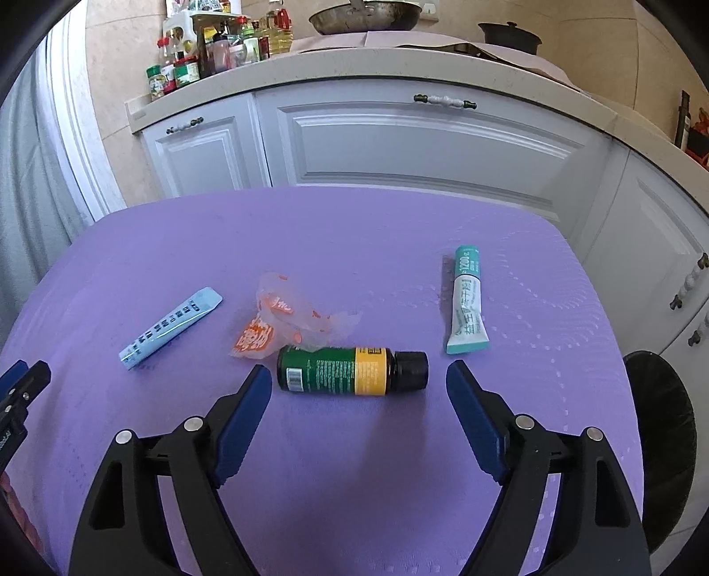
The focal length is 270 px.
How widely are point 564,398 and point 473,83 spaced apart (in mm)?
508

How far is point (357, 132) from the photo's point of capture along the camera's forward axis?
1.569 feet

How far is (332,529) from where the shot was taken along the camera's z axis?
0.085 m

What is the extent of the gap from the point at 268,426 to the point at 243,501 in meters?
0.042

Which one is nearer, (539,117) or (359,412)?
(359,412)

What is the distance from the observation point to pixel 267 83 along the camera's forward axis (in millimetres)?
393

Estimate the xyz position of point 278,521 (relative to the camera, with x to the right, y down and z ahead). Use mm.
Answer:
(-35, 98, 86)

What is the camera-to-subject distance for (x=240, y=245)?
0.711 feet

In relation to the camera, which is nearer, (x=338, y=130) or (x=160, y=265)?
(x=160, y=265)

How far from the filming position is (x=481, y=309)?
0.530 ft

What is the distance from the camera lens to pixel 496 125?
1.333 feet

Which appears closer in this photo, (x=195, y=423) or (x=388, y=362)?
(x=195, y=423)

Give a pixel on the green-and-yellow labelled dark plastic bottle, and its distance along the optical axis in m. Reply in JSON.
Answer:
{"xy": [350, 370], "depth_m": 0.116}

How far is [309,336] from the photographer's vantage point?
13.7 centimetres

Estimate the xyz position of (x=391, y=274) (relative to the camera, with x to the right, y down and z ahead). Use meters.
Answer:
(0.022, -0.016, 0.185)

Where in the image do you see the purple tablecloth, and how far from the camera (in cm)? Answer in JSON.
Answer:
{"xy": [355, 248], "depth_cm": 20.6}

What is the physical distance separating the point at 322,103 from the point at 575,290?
0.526 meters

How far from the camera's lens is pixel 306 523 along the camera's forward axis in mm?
86

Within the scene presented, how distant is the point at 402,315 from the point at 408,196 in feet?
0.498
